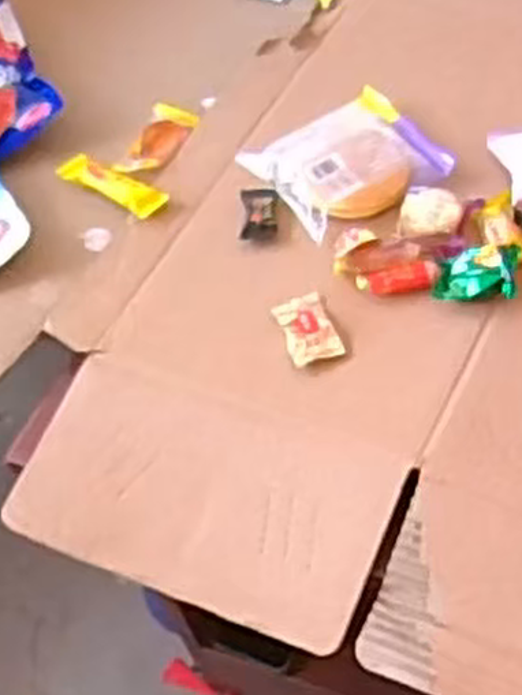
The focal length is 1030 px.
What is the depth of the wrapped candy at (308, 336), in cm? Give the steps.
Edges: (294, 298), (321, 364)
Physical size ≈ 4.5 cm
Apparent size = √((321 − 294)² + (364 − 298)²) = 71 px
Distance from the camera = focal length × physical size ÷ apparent size = 1030 × 4.5 ÷ 71 = 65.3 cm
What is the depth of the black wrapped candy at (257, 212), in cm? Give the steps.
Edges: (259, 187), (259, 242)
Physical size ≈ 3.7 cm
Apparent size = 242 − 187 = 55 px
Distance from the camera = focal length × physical size ÷ apparent size = 1030 × 3.7 ÷ 55 = 69.3 cm
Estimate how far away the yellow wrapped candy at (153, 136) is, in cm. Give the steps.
Edges: (180, 107), (135, 176)
Physical size ≈ 5.9 cm
Apparent size = √((180 − 135)² + (176 − 107)²) = 82 px
Distance from the camera = focal length × physical size ÷ apparent size = 1030 × 5.9 ÷ 82 = 74.1 cm
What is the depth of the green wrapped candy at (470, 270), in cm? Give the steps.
Edges: (433, 289), (516, 289)
Physical size ≈ 5.2 cm
Apparent size = 516 − 433 = 83 px
Distance from the camera = focal length × physical size ÷ apparent size = 1030 × 5.2 ÷ 83 = 64.5 cm
